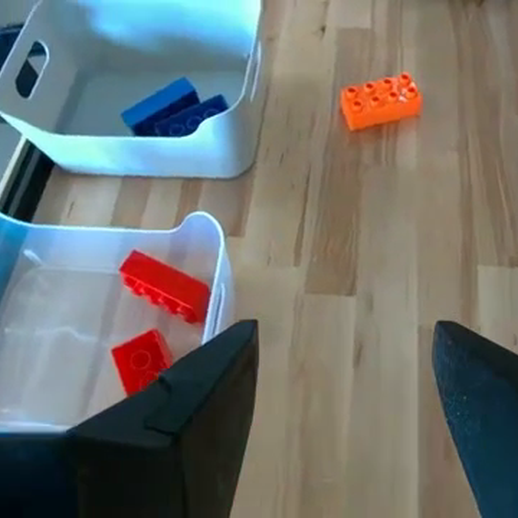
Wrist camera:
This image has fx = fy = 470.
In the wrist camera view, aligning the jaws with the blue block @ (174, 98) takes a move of 12 cm left and 5 cm up.
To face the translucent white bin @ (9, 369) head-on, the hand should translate 22 cm left and 13 cm down.
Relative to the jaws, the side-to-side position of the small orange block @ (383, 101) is 5 cm right.
